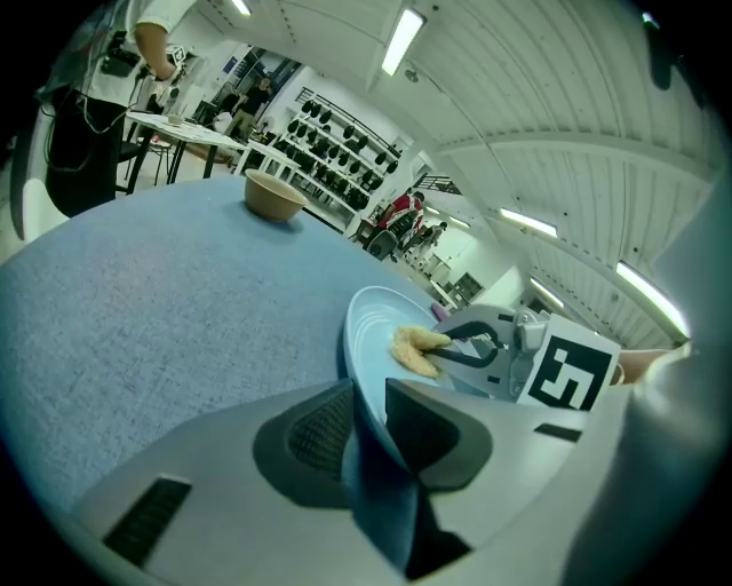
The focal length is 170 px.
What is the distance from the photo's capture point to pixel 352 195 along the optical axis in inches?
110.72

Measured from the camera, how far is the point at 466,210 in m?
4.327

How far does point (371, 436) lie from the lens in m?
0.102

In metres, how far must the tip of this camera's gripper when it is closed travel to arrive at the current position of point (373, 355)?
0.061

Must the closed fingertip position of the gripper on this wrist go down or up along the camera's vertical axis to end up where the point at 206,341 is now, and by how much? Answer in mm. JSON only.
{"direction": "up", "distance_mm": 25}

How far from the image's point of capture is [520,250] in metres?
3.264

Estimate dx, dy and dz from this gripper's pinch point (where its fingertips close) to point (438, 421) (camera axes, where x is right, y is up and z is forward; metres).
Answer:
(0.024, -0.003, -0.047)

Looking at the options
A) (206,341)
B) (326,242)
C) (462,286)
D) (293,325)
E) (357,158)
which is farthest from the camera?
(462,286)

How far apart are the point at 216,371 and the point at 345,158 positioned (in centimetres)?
329.5

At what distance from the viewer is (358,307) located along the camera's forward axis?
0.187m

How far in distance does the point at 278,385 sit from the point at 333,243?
0.308 m

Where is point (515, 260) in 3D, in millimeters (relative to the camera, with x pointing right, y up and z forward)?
(3590, 840, 3349)

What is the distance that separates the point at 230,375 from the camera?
81mm

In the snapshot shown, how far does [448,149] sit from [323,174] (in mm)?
2280

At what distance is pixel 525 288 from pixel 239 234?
223.81 inches

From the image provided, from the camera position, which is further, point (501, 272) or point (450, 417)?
point (501, 272)

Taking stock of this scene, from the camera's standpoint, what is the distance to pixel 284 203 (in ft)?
0.737

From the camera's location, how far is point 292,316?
0.483 ft

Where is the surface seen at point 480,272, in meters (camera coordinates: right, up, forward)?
(2.993, 0.581, 3.990)

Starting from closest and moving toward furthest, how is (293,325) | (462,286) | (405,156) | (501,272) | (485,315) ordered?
(293,325), (485,315), (405,156), (501,272), (462,286)

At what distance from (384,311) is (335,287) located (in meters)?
0.076

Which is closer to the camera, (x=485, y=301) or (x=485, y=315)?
(x=485, y=315)

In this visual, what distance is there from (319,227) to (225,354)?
13.53 inches

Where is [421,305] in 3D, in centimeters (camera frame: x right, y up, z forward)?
(15.1, -2.6, 45.4)

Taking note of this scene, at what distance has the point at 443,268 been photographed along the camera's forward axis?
4.754m

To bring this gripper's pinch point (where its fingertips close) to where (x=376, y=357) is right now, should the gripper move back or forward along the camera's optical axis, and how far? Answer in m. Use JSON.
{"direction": "forward", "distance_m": 0.061}

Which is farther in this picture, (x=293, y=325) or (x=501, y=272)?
(x=501, y=272)
